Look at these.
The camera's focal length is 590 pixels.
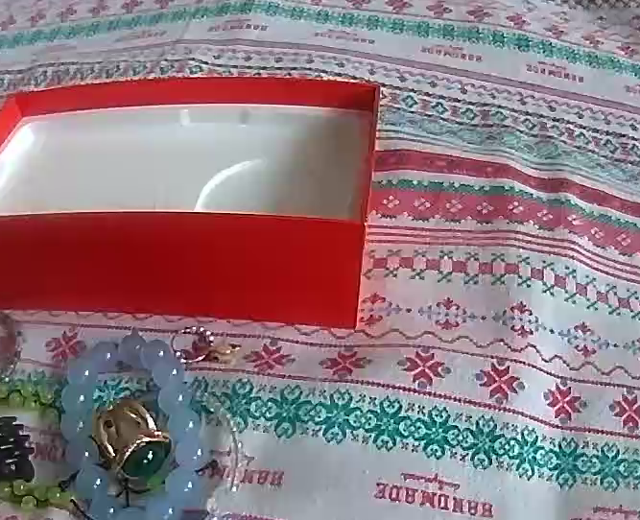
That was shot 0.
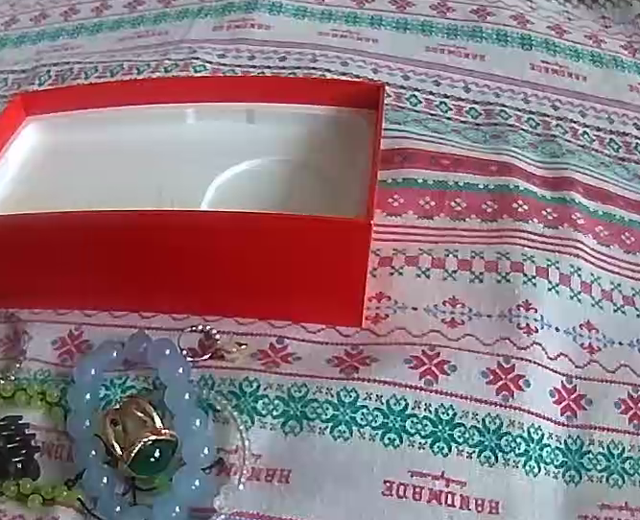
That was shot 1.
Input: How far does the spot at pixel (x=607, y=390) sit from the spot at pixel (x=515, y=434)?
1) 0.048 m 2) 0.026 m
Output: 1) 0.048 m
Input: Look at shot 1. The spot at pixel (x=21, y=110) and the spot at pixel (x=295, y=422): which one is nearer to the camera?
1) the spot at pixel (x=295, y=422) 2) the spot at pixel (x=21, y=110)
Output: 1) the spot at pixel (x=295, y=422)
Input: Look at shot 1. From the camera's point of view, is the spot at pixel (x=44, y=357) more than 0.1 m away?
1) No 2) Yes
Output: 2) Yes
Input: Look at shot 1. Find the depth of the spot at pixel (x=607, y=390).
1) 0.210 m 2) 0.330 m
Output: 1) 0.210 m
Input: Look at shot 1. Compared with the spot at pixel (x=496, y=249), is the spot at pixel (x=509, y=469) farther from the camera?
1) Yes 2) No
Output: 2) No
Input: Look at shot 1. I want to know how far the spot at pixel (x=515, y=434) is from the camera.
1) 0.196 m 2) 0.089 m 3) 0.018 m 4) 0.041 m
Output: 1) 0.196 m
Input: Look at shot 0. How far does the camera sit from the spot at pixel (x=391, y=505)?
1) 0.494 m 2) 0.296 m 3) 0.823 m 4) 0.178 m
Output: 4) 0.178 m
